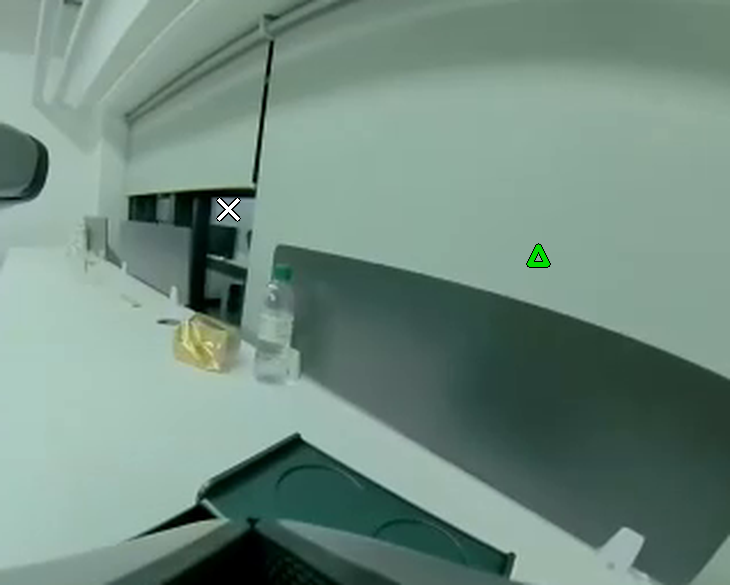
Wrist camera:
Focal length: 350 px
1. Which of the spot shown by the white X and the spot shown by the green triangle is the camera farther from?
the spot shown by the white X
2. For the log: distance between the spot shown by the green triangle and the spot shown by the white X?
~173.2 cm
